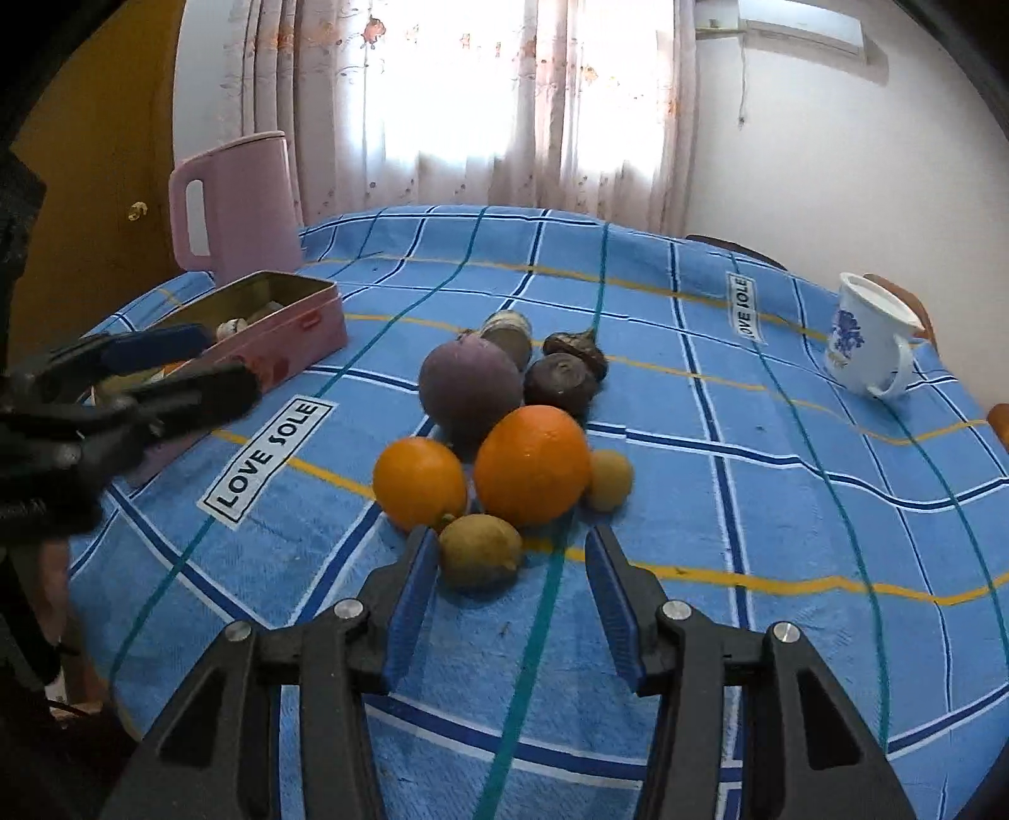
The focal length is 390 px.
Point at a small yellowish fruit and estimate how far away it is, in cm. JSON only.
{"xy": [611, 482], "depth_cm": 15.2}
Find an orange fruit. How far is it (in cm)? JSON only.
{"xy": [534, 465], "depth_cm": 13.4}
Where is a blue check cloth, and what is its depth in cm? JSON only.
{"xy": [786, 496], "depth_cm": 15.8}
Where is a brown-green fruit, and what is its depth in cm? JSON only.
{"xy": [481, 547], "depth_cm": 12.3}
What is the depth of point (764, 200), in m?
1.625
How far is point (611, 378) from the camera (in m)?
0.239
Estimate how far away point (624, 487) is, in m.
0.152
